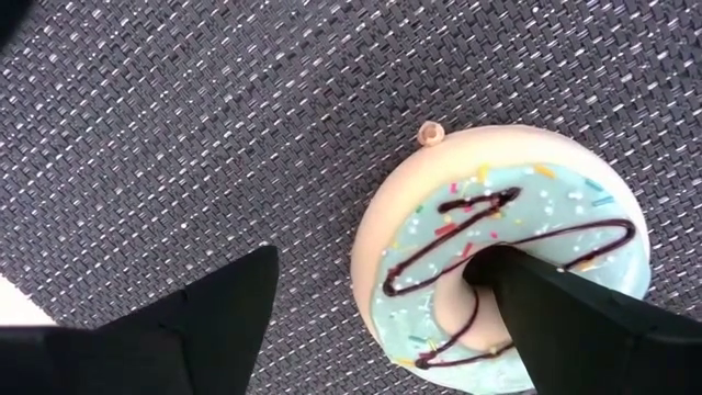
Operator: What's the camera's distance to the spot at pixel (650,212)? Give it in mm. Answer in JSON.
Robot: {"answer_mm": 113}
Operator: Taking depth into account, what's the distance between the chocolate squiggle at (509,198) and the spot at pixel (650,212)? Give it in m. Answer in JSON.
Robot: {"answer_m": 0.063}
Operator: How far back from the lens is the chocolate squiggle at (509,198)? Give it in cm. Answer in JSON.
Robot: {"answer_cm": 8.7}
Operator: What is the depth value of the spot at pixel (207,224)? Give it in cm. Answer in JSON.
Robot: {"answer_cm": 12.4}
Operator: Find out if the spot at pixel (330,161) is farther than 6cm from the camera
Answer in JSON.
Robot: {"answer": true}
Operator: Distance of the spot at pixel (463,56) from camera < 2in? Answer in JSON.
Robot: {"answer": false}
